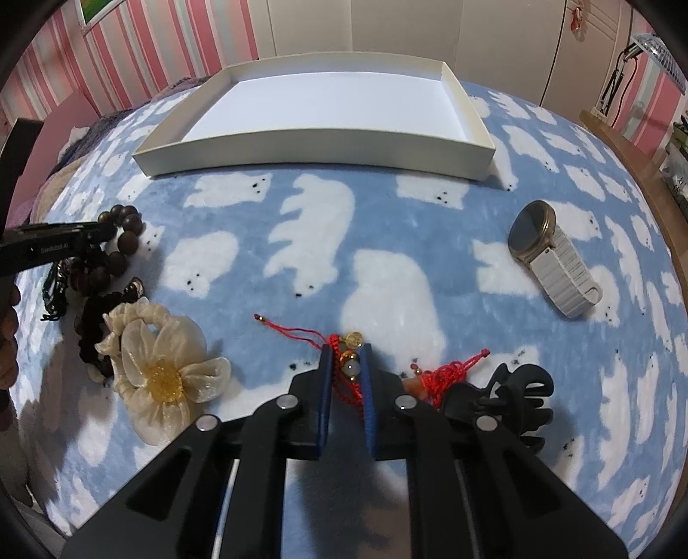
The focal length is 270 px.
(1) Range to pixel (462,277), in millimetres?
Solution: Roughly 145 mm.
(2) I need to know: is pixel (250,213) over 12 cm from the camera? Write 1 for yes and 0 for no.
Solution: 1
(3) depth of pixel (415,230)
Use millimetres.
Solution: Roughly 161 mm.
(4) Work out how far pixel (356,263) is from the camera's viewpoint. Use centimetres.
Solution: Roughly 15.2 cm.
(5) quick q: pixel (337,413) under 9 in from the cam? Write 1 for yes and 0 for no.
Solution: 1
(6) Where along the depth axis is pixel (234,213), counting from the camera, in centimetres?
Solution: Roughly 17.4 cm.
